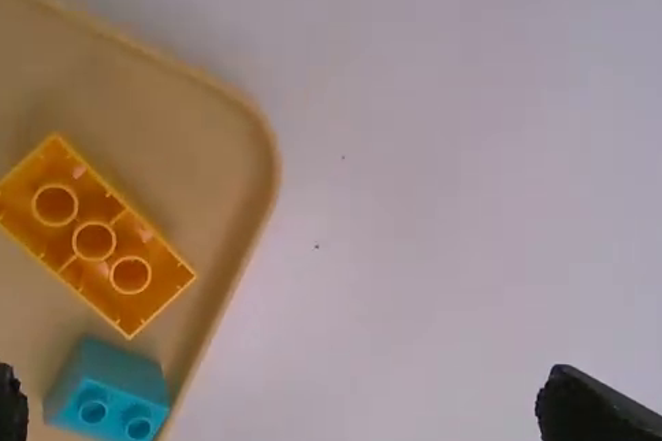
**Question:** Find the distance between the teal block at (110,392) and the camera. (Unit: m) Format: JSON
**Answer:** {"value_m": 0.175}

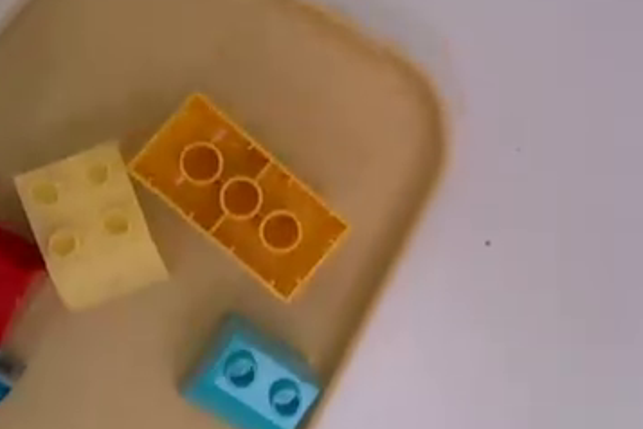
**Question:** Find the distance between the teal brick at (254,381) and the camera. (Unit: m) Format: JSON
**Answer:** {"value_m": 0.210}

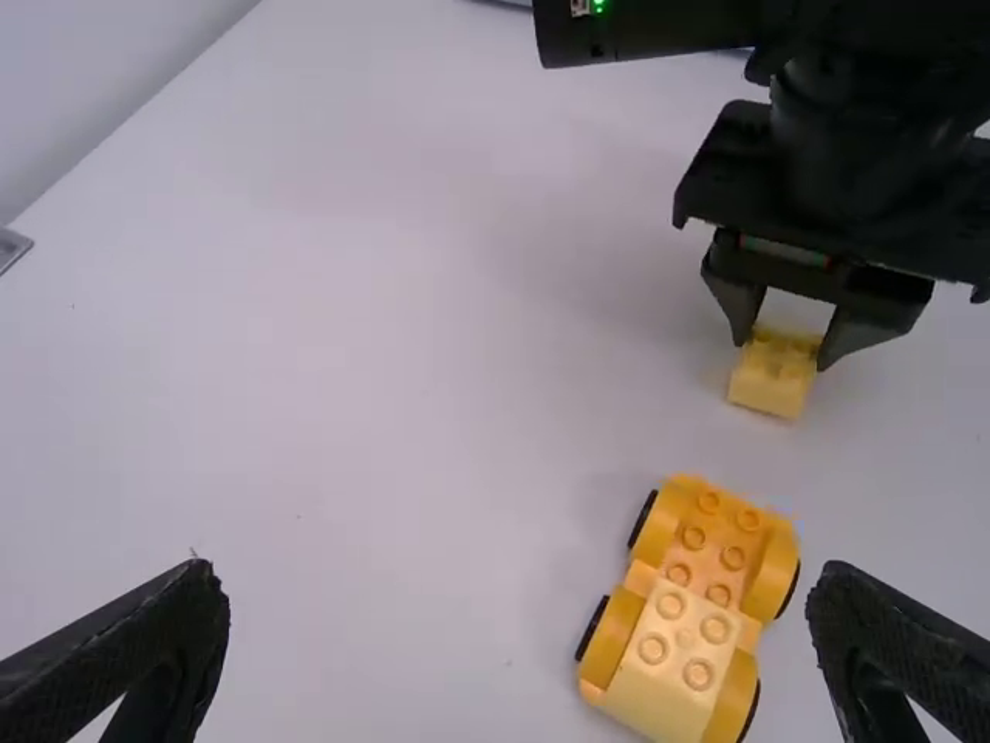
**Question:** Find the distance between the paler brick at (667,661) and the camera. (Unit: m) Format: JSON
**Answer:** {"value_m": 0.198}

